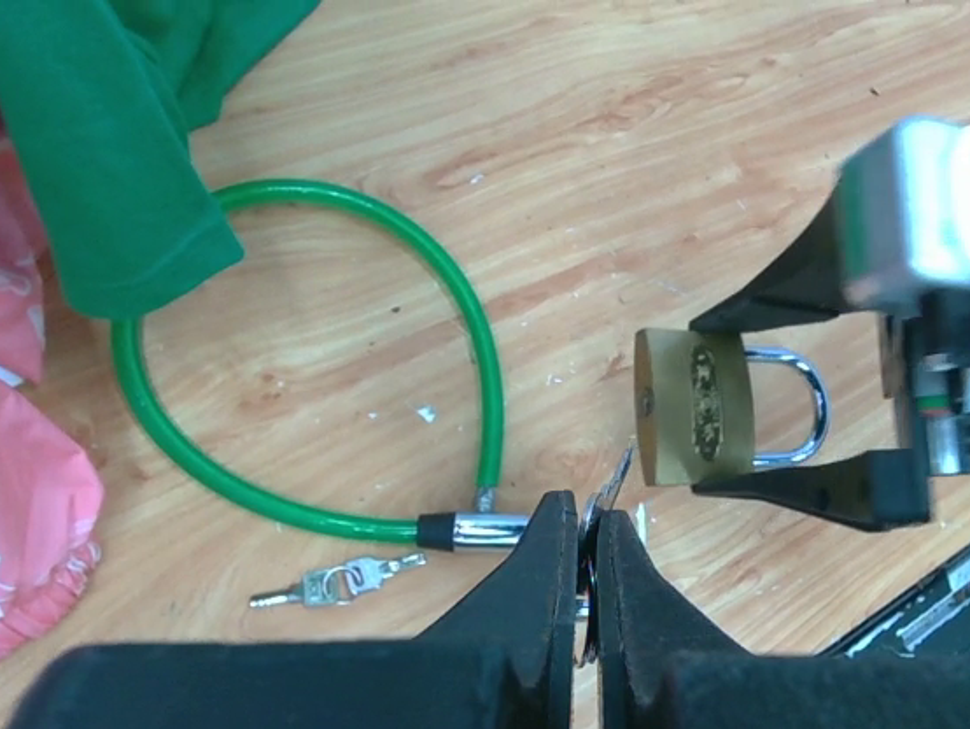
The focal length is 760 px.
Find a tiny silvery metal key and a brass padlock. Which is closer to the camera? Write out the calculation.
Tiny silvery metal key: at (330, 586), depth: about 37.5 cm
Brass padlock: at (695, 395), depth: about 32.4 cm
Compare the depths: 32.4 < 37.5
Closer to the camera: brass padlock
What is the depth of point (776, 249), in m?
0.516
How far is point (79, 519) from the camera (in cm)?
32.4
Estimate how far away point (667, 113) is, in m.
0.530
